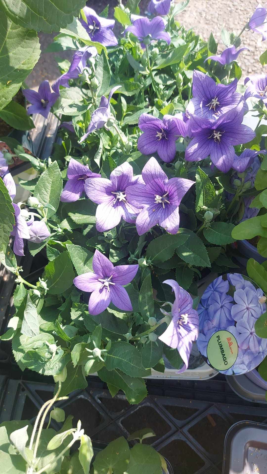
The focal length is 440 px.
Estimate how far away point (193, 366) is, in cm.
41.7
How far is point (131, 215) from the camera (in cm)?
34.7
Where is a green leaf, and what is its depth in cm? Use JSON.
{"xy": [49, 187], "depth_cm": 39.6}
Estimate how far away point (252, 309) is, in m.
0.340
